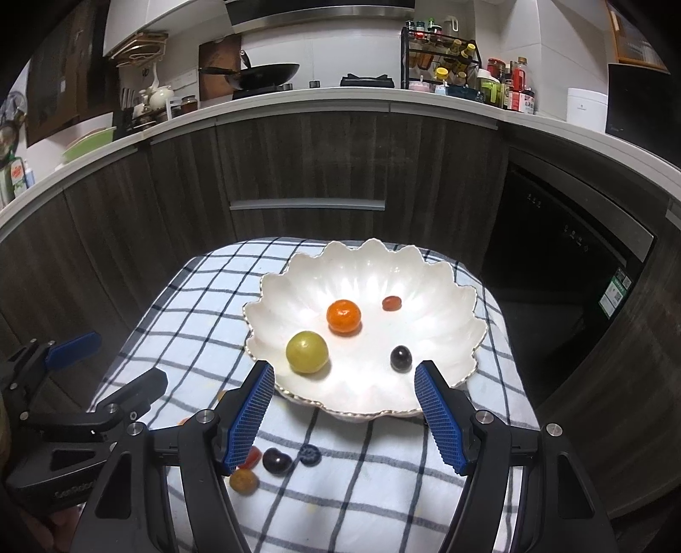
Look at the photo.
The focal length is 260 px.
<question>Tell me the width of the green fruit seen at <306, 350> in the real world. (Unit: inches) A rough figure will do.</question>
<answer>2 in.</answer>
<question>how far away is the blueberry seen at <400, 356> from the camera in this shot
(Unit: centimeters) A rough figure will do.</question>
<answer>29 cm.</answer>
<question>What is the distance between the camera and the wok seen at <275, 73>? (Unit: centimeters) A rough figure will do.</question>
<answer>75 cm.</answer>
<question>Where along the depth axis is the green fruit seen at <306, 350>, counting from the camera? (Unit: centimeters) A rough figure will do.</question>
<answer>27 cm.</answer>
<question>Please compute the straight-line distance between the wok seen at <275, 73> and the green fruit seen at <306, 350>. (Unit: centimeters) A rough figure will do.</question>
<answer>109 cm.</answer>
